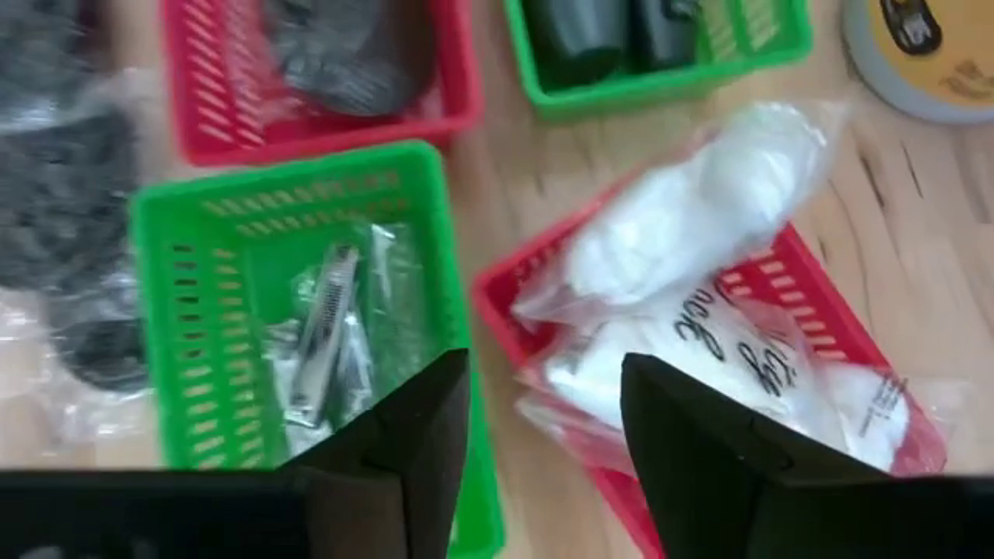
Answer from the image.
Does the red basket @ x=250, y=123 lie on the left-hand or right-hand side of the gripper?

Hmm, left.

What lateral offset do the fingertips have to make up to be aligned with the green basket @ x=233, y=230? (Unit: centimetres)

It comes to 12.5 centimetres to the left.

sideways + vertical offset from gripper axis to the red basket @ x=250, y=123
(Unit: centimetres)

The gripper should go 12.0 centimetres to the left and 4.3 centimetres up.

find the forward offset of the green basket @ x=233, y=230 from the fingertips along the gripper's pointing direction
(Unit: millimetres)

Looks like 115 millimetres.

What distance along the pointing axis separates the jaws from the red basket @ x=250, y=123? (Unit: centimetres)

Close to 13.8 centimetres.

